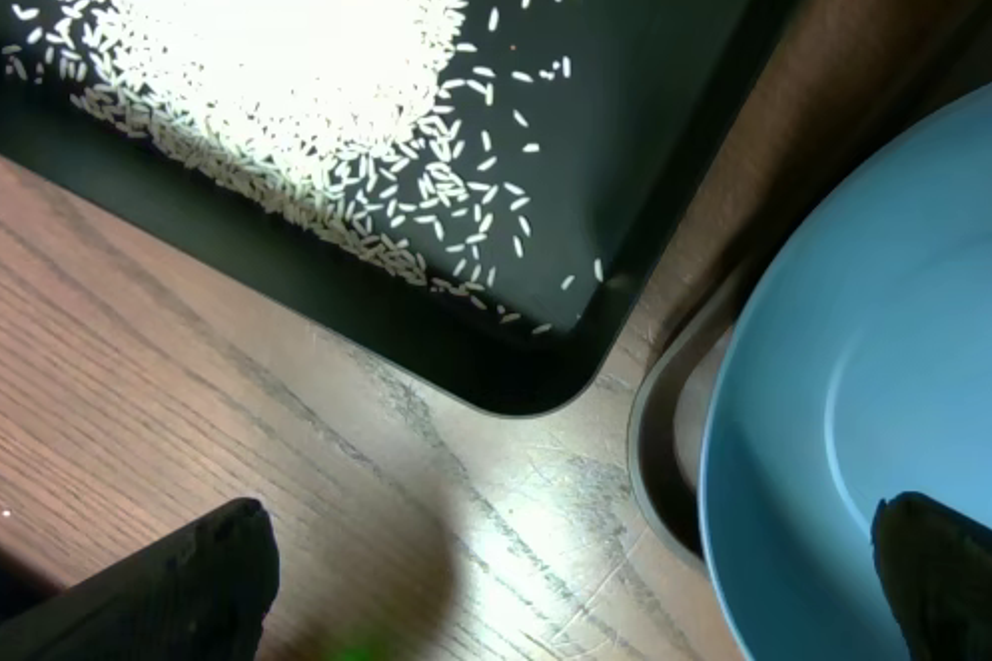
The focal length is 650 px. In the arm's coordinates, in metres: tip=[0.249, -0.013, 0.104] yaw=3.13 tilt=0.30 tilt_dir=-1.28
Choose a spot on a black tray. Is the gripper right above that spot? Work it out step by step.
Black tray: at (669, 32)
Where the gripper would land: (593, 378)
Offset right in the image ≈ 0.019 m
Offset up in the image ≈ 0.094 m
Image right, in the arm's axes = (cos(yaw), sin(yaw)) = (cos(3.13), sin(3.13)) = (-1.000, 0.012)
Image up, in the arm's axes = (-sin(yaw), cos(yaw)) = (-0.012, -1.000)
Move = offset right * image right + offset up * image up = 0.019 * (-1.000, 0.012) + 0.094 * (-0.012, -1.000) = (-0.020, -0.094) m
Target = tip + move = (0.249, -0.013) + (-0.020, -0.094) = (0.229, -0.107) m
Length of the move = sqrt((-0.020)^2 + (-0.094)^2) = 0.096 m
Lined up (within 0.02 m)? 0.096 >= 0.02, so no
